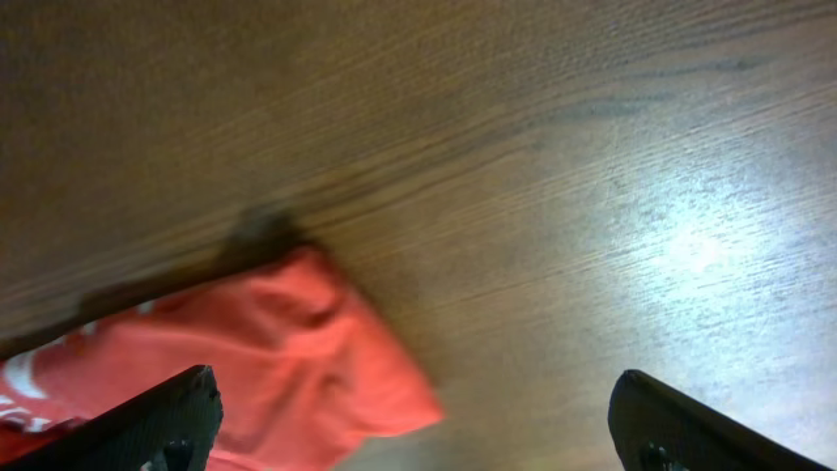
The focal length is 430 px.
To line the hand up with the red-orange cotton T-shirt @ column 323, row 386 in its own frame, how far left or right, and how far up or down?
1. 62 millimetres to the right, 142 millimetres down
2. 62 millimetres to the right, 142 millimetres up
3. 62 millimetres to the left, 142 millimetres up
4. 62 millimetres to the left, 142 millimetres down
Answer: 4. 62 millimetres to the left, 142 millimetres down
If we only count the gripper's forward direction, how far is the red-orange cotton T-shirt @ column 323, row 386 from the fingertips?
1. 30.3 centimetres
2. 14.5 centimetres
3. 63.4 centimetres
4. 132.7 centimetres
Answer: 2. 14.5 centimetres
